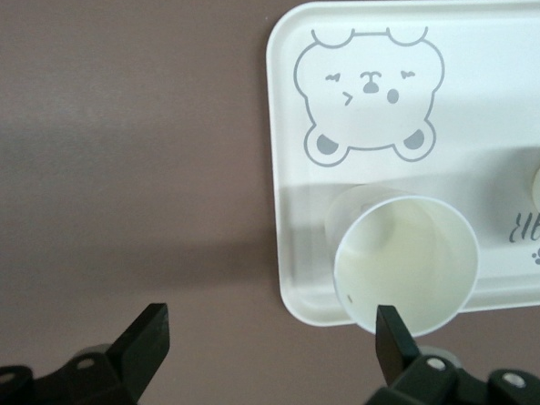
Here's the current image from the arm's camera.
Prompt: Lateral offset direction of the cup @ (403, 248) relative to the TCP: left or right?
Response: right

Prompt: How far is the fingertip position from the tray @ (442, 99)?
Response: 18.7 cm

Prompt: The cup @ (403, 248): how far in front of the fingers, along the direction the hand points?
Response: 9.9 cm

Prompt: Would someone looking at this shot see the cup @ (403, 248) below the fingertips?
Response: no

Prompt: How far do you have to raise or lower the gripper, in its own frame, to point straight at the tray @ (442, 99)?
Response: up by 11.8 cm

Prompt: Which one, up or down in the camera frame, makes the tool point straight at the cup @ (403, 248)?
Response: up

